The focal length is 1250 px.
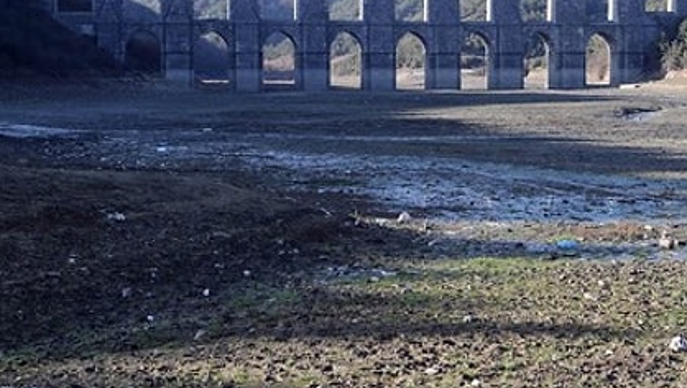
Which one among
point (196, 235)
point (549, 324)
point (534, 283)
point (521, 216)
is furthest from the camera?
point (521, 216)

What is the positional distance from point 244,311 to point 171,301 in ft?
2.35

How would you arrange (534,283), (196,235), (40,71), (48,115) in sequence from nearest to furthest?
1. (534,283)
2. (196,235)
3. (48,115)
4. (40,71)

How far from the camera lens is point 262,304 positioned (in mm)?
10056

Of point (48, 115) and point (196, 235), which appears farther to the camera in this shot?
point (48, 115)

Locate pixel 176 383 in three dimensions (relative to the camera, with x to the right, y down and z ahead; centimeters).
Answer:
(-100, 114, 758)

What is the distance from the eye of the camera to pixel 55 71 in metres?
60.0

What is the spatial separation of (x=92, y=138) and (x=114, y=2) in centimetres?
5251

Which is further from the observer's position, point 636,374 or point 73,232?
point 73,232

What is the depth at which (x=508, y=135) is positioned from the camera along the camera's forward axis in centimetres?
3095

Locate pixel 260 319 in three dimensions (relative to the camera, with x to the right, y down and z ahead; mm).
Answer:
(-624, 947, 9478)

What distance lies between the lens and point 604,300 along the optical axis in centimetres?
1013

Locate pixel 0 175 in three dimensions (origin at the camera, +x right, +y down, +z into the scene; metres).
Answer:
(-3.83, -0.21, 14.14)

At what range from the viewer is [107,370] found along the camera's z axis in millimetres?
7904

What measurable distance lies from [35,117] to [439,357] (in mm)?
29241

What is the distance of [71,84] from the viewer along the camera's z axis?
5824 cm

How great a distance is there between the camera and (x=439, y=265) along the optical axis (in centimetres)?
1196

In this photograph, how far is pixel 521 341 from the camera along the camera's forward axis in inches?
341

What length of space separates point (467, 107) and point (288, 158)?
2442 cm

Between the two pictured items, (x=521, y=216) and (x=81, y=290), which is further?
(x=521, y=216)

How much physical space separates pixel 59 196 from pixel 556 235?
545cm

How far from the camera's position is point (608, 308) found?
978 centimetres

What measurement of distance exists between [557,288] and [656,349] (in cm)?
231
